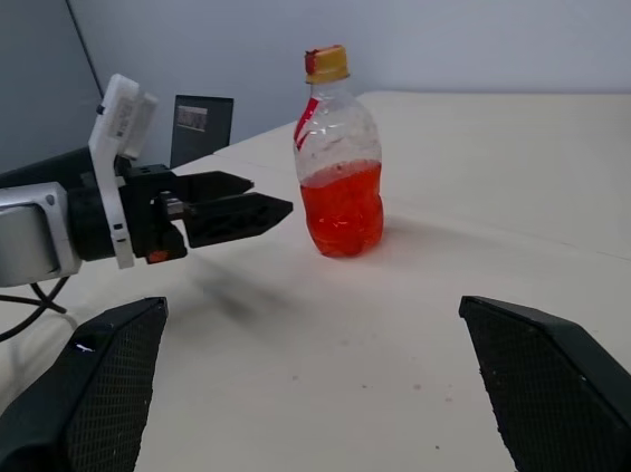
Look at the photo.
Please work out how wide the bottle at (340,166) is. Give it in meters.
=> 0.066
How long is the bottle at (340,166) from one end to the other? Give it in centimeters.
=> 16.0
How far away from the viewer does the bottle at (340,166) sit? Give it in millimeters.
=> 322
